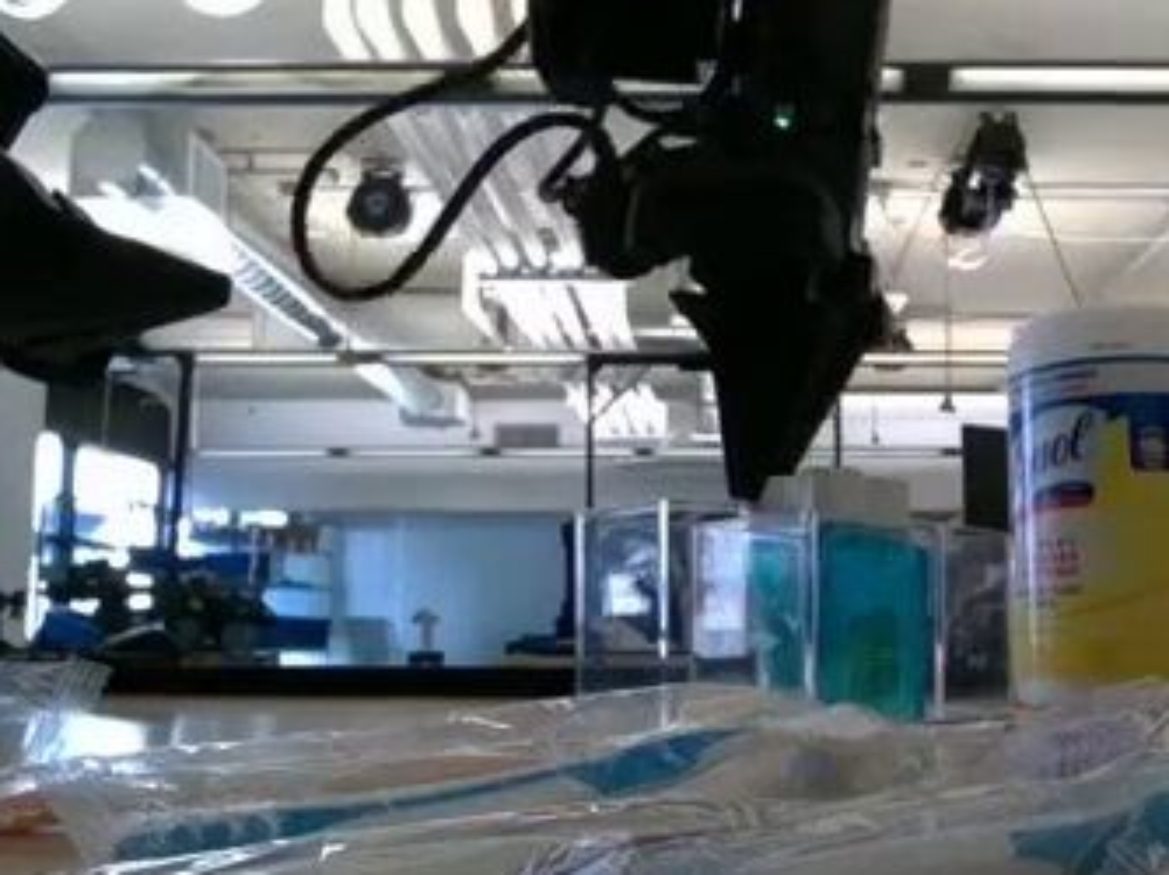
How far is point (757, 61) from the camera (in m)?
0.413
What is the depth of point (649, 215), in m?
0.351
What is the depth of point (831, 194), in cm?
41.1
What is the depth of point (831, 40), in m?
0.407
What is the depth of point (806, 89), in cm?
40.6
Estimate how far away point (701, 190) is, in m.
0.347
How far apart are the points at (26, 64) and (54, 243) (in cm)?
8.0
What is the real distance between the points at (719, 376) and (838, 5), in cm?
13.9
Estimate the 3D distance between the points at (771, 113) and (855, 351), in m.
0.099
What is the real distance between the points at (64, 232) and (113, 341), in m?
0.041
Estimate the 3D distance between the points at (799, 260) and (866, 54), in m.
0.118
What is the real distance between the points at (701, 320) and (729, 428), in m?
0.040
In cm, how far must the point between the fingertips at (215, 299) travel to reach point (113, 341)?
4.2
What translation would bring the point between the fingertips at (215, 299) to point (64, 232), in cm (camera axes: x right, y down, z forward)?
-4.1, -1.8, -1.9
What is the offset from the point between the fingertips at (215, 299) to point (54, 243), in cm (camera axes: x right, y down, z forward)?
-4.6, -1.6, -1.6
